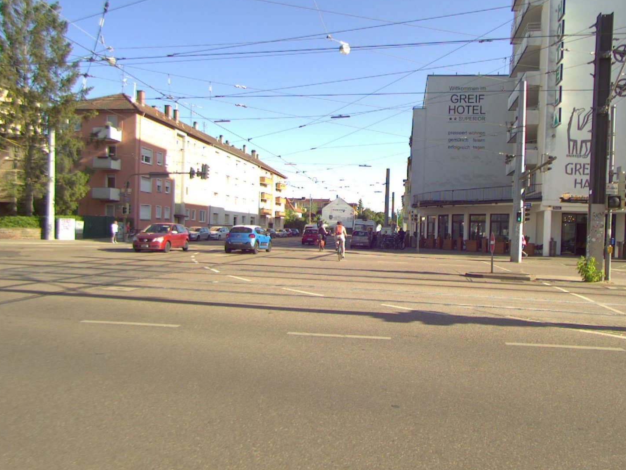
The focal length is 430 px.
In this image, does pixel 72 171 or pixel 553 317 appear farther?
pixel 72 171

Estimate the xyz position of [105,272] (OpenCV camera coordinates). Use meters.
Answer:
(-5.20, 0.92, 11.36)

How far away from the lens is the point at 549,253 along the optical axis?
26388mm

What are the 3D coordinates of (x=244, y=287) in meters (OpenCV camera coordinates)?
(-1.45, 1.07, 9.42)

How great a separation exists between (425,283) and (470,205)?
92.1 feet

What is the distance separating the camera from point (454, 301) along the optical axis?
8.25m

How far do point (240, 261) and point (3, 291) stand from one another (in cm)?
762

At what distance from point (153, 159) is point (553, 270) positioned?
4174 centimetres

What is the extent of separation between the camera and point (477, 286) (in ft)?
33.6

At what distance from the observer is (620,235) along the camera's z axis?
27.3 metres

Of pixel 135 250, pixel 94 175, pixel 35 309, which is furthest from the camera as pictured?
pixel 94 175

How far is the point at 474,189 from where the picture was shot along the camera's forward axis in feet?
131

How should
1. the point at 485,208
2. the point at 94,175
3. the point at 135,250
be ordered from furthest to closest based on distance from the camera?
the point at 94,175, the point at 485,208, the point at 135,250

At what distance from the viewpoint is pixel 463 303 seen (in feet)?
25.8

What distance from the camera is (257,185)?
72.9 metres

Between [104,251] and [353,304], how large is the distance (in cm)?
1391

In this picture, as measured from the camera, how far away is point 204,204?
5897 cm

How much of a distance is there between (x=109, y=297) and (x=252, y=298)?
2430 millimetres

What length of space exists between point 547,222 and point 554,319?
28507mm

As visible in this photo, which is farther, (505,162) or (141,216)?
(141,216)

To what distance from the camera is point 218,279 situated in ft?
34.0

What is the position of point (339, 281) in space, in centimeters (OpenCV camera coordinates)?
(67, 111, 1059)

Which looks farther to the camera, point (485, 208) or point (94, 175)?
point (94, 175)
